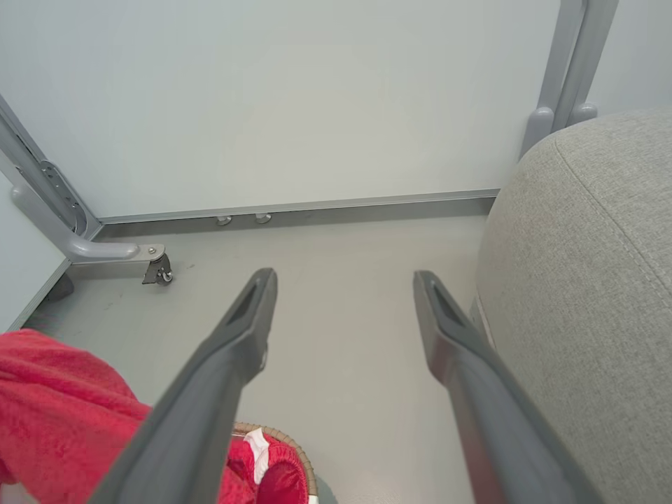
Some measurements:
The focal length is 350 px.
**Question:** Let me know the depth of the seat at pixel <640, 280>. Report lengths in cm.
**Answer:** 21 centimetres

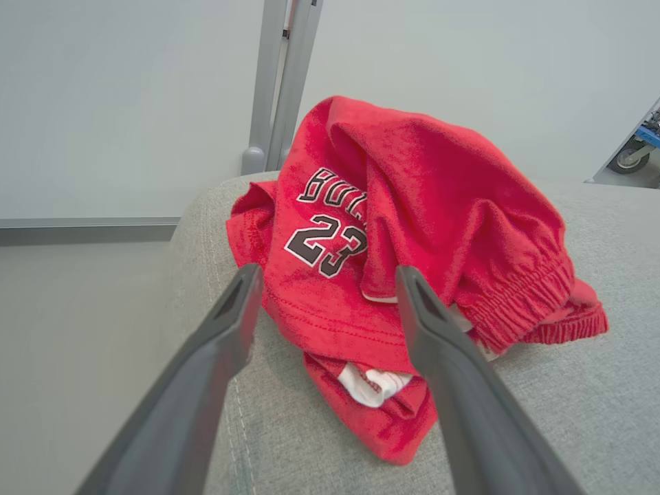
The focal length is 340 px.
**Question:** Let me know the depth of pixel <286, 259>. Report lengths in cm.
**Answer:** 16 centimetres

